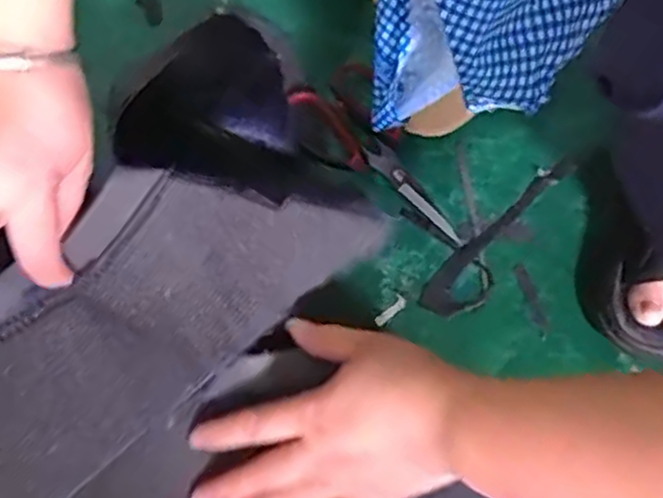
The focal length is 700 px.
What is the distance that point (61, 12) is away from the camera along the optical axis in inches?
12.53

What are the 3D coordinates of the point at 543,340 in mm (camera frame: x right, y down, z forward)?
(162, 70, 535)

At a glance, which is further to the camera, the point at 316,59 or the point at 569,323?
the point at 316,59

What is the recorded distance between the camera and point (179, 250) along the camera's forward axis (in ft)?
1.232

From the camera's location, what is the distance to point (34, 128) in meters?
0.311

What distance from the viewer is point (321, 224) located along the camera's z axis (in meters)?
0.349

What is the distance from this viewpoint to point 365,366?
0.354 m

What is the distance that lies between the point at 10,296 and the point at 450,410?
0.237 m

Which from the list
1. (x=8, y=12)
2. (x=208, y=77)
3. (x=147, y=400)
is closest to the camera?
(x=8, y=12)

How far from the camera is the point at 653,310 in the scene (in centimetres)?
51.2

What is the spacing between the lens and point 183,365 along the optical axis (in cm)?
38.0

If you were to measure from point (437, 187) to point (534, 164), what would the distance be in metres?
0.086

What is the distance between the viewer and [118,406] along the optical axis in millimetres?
373

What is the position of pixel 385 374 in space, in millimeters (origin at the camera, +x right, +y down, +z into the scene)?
(27, 62, 346)

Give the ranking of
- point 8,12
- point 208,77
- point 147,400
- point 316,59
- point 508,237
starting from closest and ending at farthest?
point 8,12 → point 147,400 → point 208,77 → point 508,237 → point 316,59

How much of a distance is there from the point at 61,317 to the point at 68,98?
0.122 metres

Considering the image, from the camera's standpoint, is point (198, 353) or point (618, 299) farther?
point (618, 299)

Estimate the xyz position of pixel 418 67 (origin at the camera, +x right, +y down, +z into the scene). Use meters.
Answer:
(0.058, -0.122, 0.472)

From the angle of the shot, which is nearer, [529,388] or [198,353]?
[529,388]

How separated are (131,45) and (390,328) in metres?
0.370

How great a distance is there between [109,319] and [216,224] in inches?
3.16

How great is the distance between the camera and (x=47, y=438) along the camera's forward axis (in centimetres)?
36.9

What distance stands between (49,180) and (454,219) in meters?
0.345
